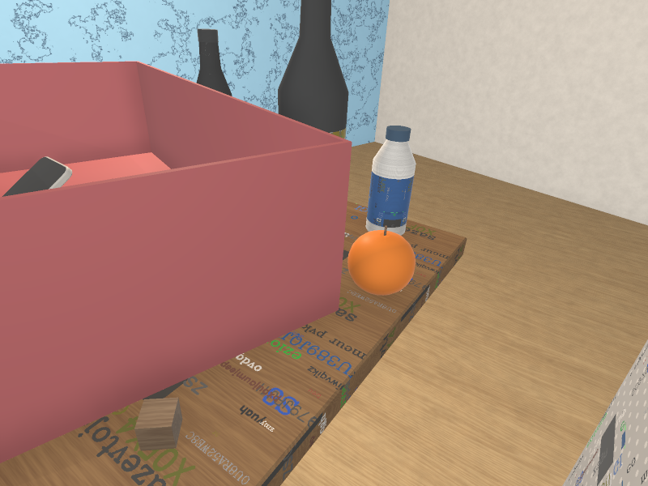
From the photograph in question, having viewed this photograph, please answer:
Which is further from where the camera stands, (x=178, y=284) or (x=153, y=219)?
(x=178, y=284)

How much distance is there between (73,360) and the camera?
0.256m

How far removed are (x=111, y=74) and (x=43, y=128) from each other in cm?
14.6

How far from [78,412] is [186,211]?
0.516ft

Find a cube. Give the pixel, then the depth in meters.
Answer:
(159, 424), 0.259 meters

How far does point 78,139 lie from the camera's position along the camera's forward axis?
0.723 meters

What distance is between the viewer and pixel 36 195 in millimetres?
206

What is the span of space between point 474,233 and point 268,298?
2.498 meters

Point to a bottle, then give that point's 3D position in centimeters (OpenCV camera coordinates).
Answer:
[391, 182], at (8.5, -7.6, 50.5)

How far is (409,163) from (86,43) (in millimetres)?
2613

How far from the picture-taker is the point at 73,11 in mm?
2260

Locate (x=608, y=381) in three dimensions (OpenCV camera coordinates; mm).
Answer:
(1105, 539, 1562)

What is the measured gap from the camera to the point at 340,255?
37.1 centimetres

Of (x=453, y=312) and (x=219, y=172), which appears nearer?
(x=219, y=172)

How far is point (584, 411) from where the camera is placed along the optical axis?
1.434 m

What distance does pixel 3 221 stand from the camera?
0.202 meters

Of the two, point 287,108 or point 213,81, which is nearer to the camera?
point 287,108

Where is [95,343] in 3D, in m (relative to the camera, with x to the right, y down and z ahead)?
(-0.148, 0.065, 0.260)

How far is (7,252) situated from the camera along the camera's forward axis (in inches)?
8.23
